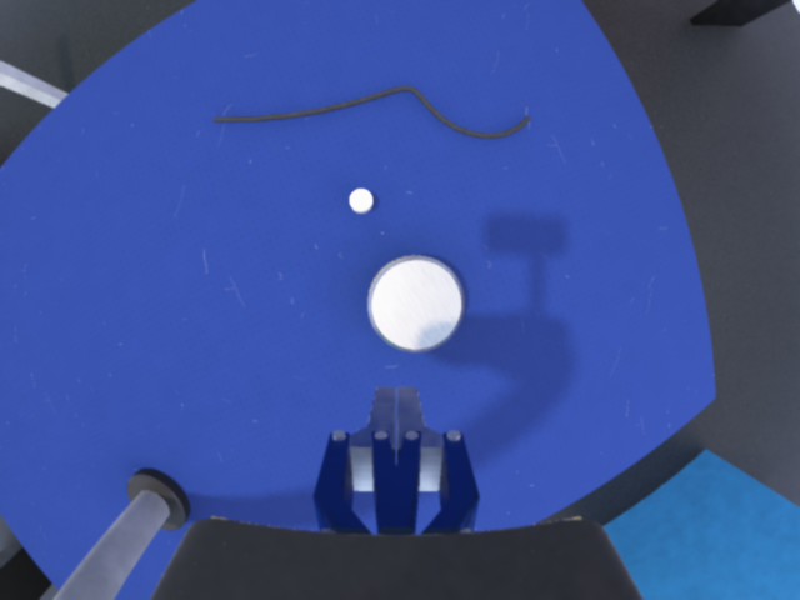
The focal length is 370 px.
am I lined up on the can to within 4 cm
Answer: Yes
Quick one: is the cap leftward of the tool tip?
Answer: Yes
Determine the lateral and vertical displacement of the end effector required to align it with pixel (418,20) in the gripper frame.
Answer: 2.3 cm to the right / 30.4 cm up
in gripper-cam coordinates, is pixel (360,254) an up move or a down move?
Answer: Up
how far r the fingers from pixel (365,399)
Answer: 19.7 cm
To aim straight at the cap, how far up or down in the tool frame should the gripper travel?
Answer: 9.8 cm up
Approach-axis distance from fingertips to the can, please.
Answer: 15.2 cm
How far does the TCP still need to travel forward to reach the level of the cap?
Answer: 17.8 cm
